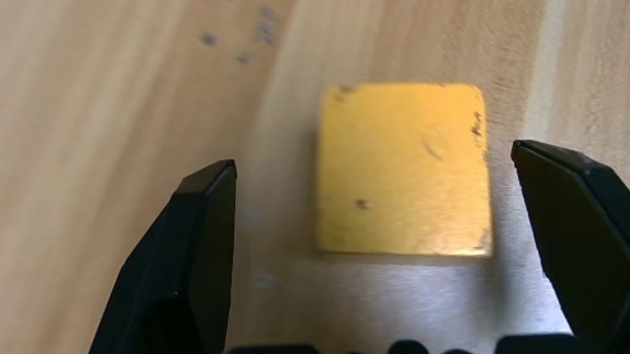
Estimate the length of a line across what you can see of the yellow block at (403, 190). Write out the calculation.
Real size ≈ 4.1 cm
Endpoints: (403, 83), (403, 255)
Apparent size = 255 - 83 = 172 px
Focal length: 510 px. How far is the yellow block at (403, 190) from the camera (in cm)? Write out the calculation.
Depth = focal length * real size / apparent size = 510 * 4.1 / 172 = 12.2 cm
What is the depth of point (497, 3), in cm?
16.8
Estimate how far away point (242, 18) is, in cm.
17.3
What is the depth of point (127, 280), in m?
0.080
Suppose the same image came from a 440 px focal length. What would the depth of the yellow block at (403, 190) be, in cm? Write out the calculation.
Depth = focal length * real size / apparent size = 440 * 4.1 / 172 = 10.5 cm
